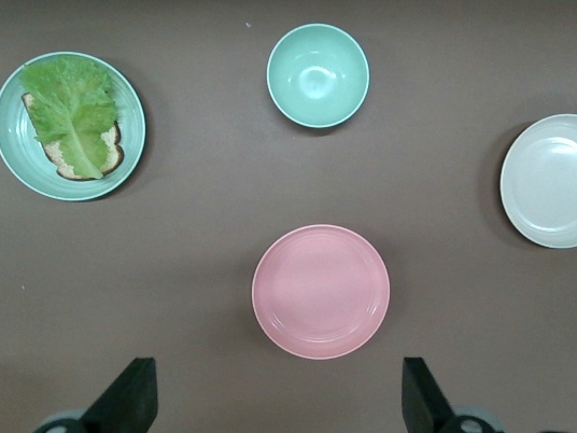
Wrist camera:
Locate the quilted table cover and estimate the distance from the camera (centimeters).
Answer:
The camera can't see the quilted table cover from here.
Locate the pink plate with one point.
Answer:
(320, 292)
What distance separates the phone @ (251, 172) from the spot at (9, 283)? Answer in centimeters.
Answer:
The camera can't see the phone from here.
